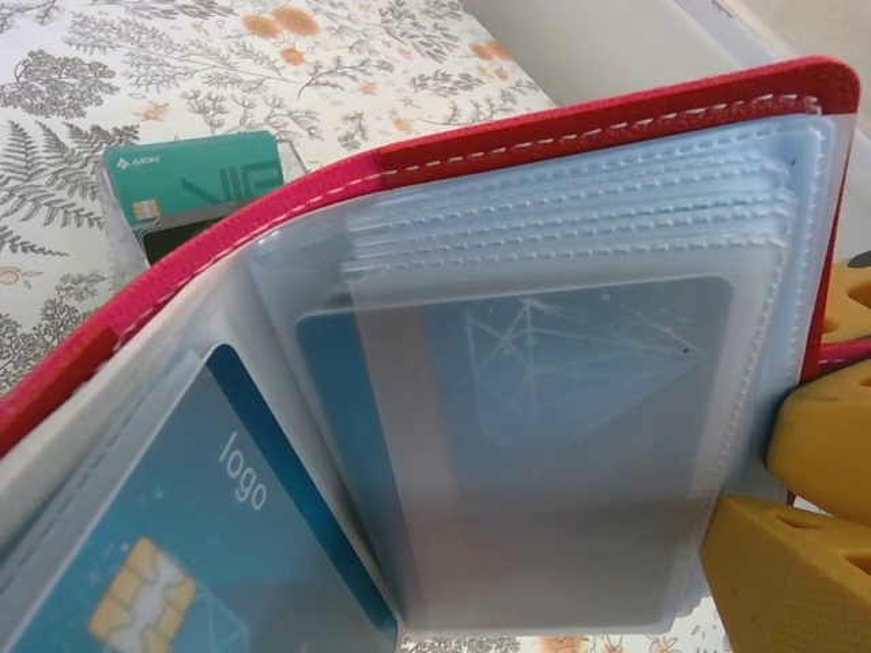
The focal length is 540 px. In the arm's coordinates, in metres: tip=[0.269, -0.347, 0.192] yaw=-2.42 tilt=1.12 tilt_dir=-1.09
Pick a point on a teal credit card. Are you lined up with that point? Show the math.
Teal credit card: at (215, 550)
Where the gripper would land if lowered straight down: (422, 537)
Offset right in the picture ≈ -0.038 m
Offset up in the picture ≈ -0.009 m
Picture right, in the arm's axes = (cos(yaw), sin(yaw)) = (cos(-2.42), sin(-2.42)) = (-0.751, -0.661)
Picture up, in the arm's axes = (-sin(yaw), cos(yaw)) = (0.661, -0.751)
Move = offset right × picture right + offset up × picture up = -0.038 × (-0.751, -0.661) + (-0.009) × (0.661, -0.751) = (0.023, 0.032) m
Target = tip + move = (0.269, -0.347) + (0.023, 0.032) = (0.292, -0.315) m
Length of the move = √(0.023² + 0.032²) = 0.039 m
Lined up (within 0.02 m)? 0.039 ≥ 0.02, so no
